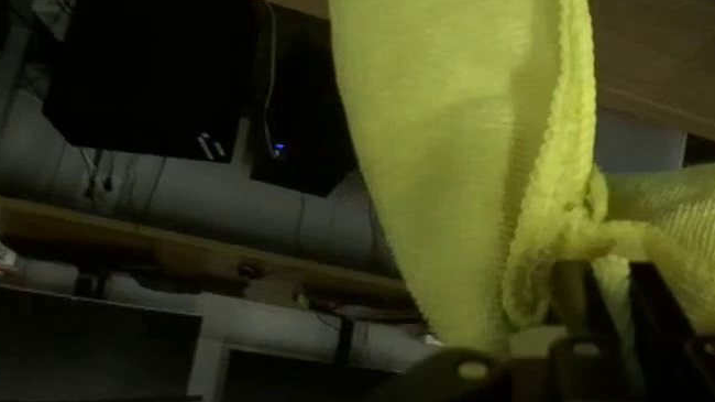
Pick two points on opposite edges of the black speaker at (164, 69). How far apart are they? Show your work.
Actual size ≈ 51.7 cm
Endpoints: (63, 48), (246, 87)
Size in pixels = √((246 - 63)² + (87 - 48)²) = 187 px
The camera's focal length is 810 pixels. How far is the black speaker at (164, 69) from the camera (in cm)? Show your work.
Depth = focal length · actual size / size in pixels = 810 · 51.7 / 187 = 223.9 cm
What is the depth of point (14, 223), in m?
2.39
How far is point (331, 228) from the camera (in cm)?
309.3
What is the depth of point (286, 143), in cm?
261.6
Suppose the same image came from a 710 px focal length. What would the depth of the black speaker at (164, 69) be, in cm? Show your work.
Depth = focal length · actual size / size in pixels = 710 · 51.7 / 187 = 196.3 cm
